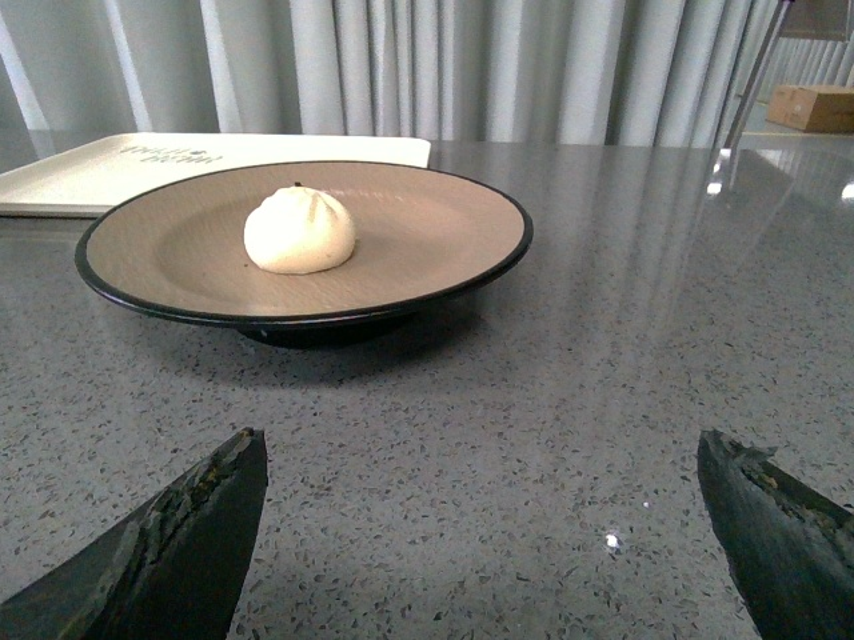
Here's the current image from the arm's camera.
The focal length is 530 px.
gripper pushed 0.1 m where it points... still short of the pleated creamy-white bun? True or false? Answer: True.
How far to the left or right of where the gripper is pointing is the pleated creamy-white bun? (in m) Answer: left by 0.072
